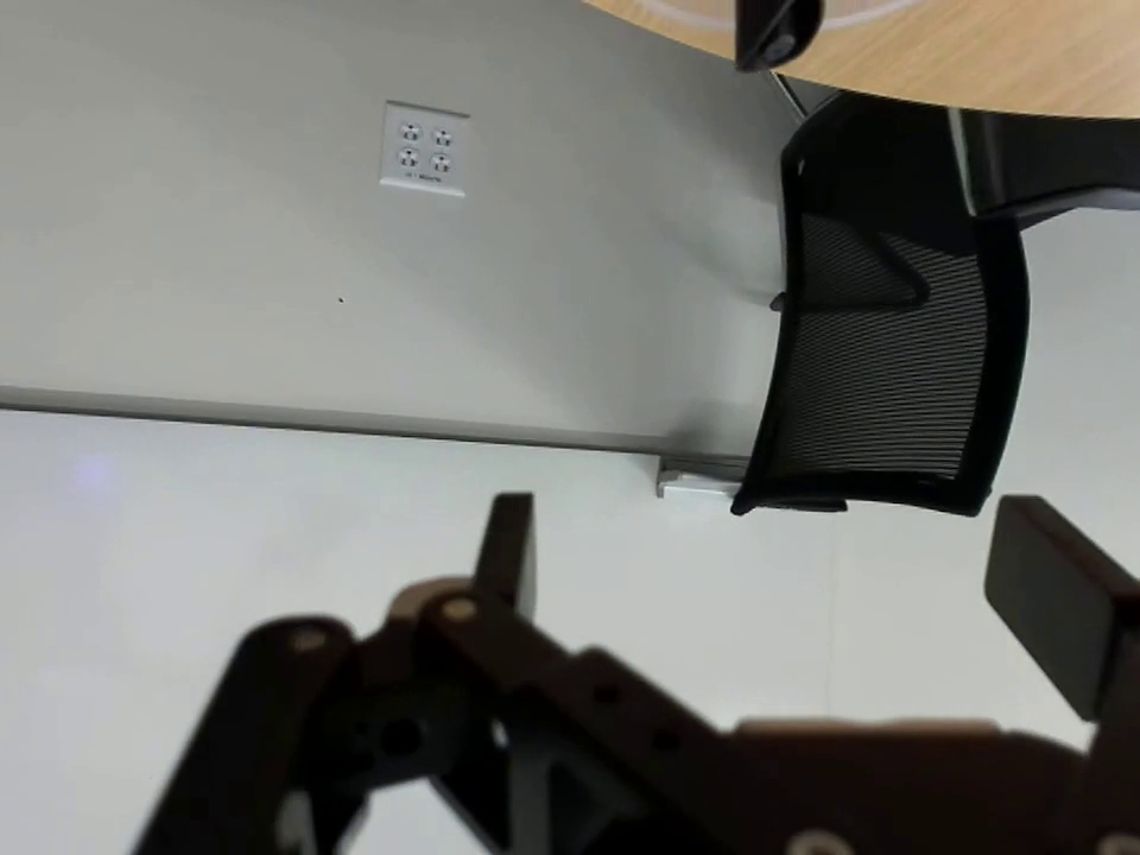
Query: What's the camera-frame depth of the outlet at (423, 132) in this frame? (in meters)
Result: 1.24 metres.
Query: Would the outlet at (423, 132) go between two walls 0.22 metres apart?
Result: Yes.
